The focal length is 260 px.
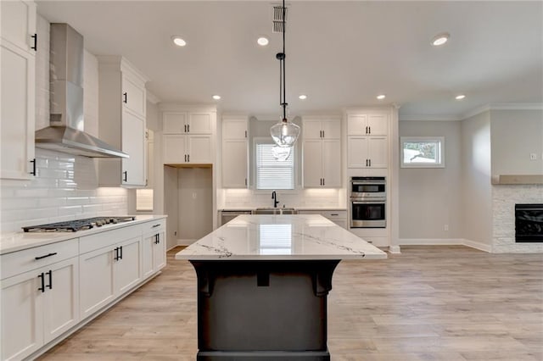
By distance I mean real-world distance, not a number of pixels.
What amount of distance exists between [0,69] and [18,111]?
0.30m

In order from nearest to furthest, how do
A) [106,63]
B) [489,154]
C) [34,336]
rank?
[34,336] → [106,63] → [489,154]

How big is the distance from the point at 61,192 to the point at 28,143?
64 centimetres

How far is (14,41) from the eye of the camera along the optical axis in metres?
2.04

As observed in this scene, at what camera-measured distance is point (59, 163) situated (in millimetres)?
2596

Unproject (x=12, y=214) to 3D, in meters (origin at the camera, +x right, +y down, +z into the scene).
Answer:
(-2.08, 0.28, 2.10)

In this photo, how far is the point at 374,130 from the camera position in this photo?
515 cm

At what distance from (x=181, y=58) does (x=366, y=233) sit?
4303mm

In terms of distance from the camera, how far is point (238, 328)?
1750 millimetres

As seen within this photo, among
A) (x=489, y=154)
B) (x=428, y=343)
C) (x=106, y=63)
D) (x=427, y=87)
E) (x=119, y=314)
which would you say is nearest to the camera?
(x=428, y=343)

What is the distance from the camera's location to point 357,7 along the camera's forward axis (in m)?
2.28

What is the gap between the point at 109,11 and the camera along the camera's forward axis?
7.70 ft

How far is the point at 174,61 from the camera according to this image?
10.7 feet

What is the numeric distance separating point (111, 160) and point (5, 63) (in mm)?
1402

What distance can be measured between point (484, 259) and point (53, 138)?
20.6ft

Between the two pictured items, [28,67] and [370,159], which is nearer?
[28,67]

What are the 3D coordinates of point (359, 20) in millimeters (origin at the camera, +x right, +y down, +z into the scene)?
(826, -1504, 2459)

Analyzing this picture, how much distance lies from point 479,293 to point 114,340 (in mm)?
3908

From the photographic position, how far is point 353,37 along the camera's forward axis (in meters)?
2.72

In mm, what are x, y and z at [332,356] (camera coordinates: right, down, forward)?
(456, 1324, 1966)

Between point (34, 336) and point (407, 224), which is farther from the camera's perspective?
point (407, 224)

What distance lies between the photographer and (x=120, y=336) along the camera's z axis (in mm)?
2242

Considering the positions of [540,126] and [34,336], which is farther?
[540,126]
